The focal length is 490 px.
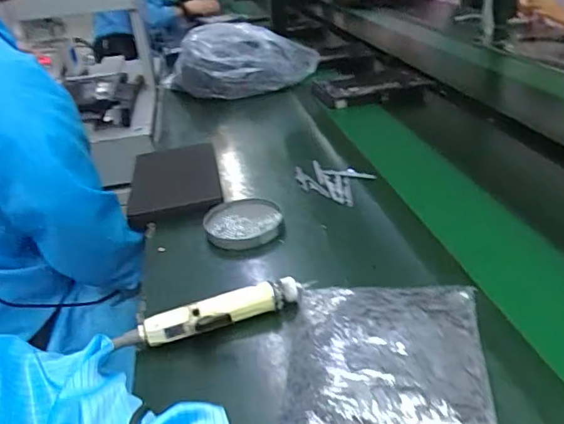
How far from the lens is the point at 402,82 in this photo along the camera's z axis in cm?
122.6

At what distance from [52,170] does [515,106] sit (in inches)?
46.90

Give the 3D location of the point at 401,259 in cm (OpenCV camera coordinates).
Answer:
(15.2, 6.1, 61.9)

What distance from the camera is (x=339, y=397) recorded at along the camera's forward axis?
416 millimetres

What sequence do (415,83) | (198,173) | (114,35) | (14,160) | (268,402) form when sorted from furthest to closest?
(114,35) → (415,83) → (198,173) → (14,160) → (268,402)

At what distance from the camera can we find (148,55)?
208.2 cm

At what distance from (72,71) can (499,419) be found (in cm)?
151.6

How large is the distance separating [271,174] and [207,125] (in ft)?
1.385

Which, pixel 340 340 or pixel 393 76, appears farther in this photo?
pixel 393 76

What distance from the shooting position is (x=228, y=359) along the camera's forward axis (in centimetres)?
52.9

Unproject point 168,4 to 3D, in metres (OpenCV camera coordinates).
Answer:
(-0.530, -0.971, 2.282)

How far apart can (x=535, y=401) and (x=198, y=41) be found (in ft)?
3.689

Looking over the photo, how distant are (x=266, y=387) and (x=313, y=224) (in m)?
0.304

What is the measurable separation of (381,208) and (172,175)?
45.2 centimetres

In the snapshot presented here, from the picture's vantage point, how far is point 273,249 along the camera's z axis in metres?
0.688

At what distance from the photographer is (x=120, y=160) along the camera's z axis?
1.266 m

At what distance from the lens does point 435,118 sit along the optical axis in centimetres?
118.4

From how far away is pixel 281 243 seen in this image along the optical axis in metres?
0.700

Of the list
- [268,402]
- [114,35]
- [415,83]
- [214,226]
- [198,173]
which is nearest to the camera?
[268,402]

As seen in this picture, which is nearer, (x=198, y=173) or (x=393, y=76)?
(x=198, y=173)

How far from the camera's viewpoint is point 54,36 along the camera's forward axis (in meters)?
1.487

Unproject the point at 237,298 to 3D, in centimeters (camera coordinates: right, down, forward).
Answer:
(-5.0, 9.7, 54.7)

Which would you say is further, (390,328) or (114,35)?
(114,35)
